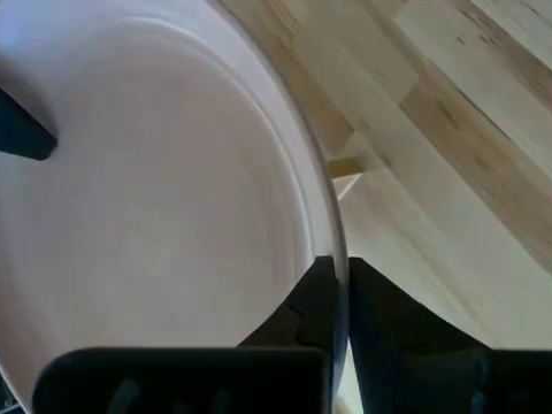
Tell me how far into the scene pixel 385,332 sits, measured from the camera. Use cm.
Roughly 6.4 cm.
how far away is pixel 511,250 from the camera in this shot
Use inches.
Depth: 9.8 in.
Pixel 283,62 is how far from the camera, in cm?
The depth is 39.8 cm.
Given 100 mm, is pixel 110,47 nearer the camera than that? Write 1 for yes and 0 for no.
0
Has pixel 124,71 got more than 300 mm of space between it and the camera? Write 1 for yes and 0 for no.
0
